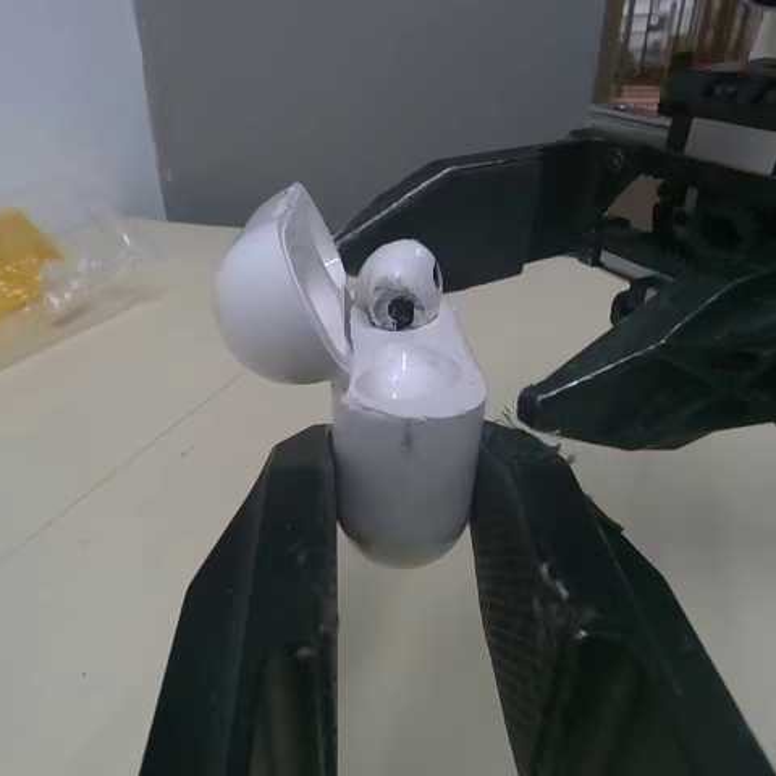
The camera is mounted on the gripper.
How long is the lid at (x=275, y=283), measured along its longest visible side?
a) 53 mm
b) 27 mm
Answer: b
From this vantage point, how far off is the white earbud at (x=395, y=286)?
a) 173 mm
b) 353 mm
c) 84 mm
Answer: c
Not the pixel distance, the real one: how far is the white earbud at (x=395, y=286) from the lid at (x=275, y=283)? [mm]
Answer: 17 mm
